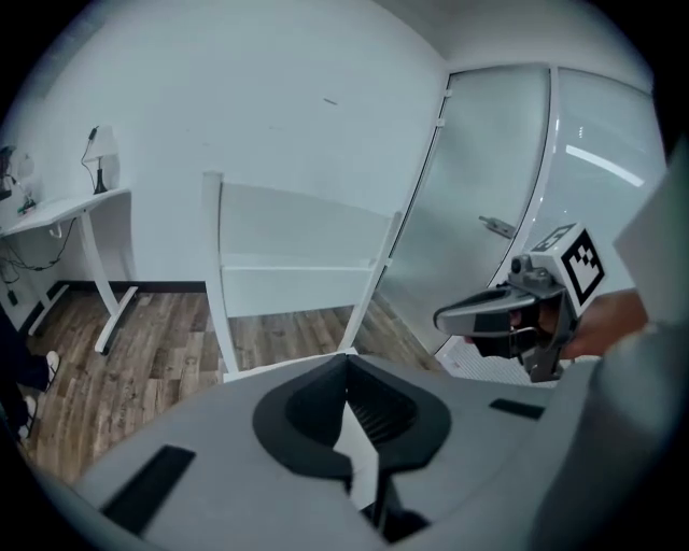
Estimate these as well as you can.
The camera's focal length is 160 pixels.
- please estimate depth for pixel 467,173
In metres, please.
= 0.952
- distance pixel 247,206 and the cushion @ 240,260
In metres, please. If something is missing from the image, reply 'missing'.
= missing
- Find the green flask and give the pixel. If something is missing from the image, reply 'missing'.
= missing
